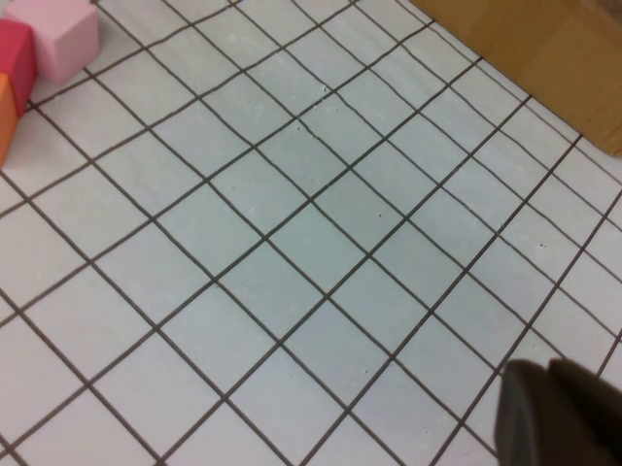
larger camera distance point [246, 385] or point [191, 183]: point [191, 183]
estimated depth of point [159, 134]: 34.6cm
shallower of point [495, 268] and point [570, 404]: point [570, 404]
